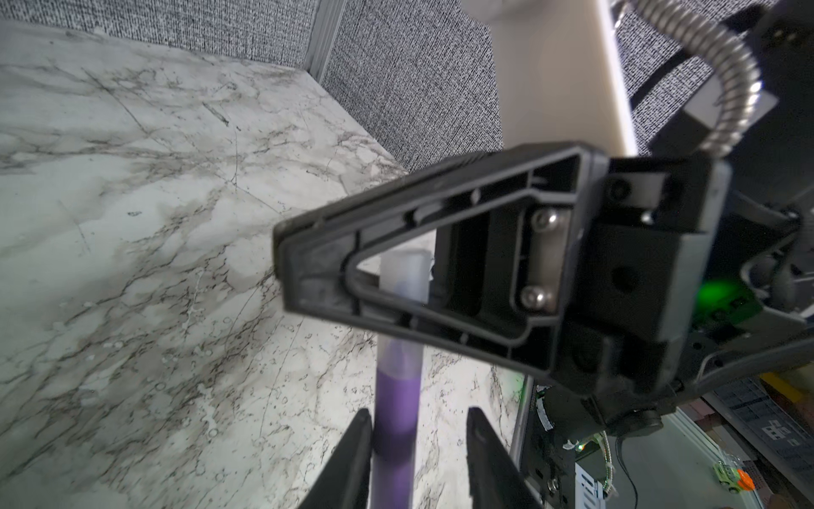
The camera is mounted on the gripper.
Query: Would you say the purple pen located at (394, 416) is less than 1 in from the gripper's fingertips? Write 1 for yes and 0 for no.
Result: 1
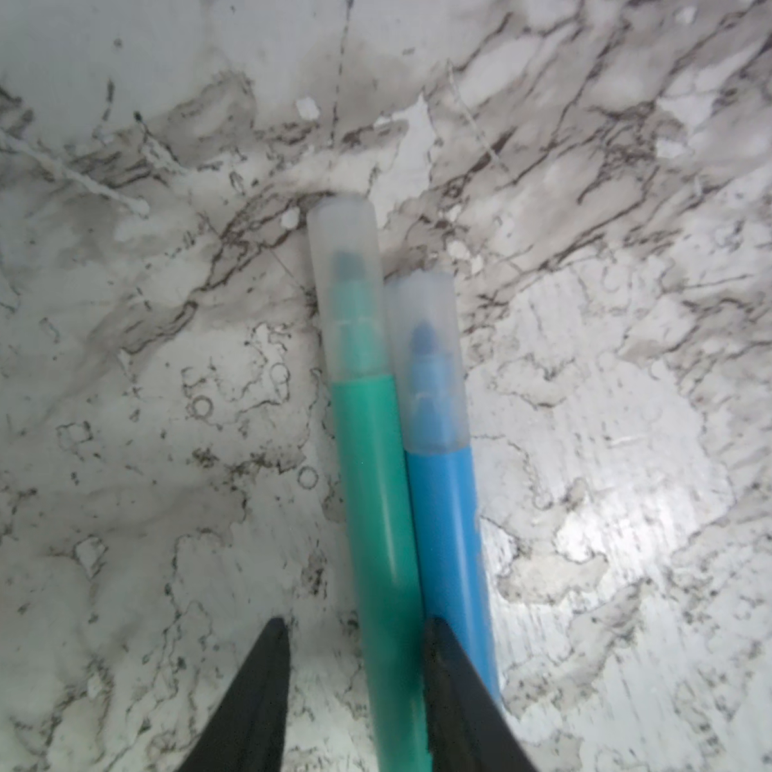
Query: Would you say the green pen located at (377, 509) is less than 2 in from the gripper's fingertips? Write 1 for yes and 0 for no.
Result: 1
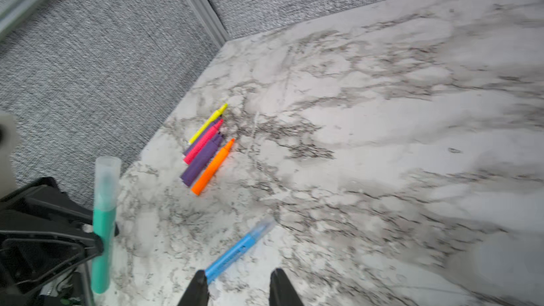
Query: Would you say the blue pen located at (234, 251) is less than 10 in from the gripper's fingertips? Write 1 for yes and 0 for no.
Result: 1
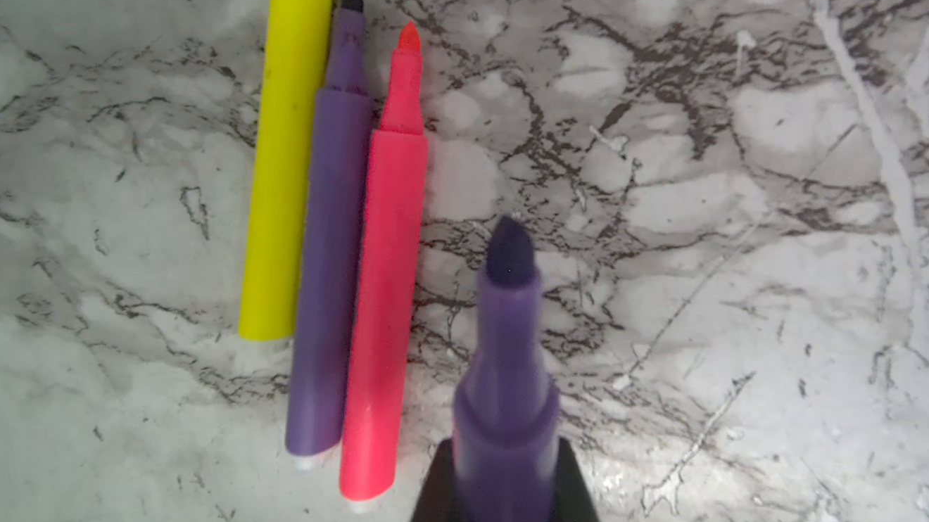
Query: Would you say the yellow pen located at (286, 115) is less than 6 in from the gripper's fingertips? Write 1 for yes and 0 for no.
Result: 1
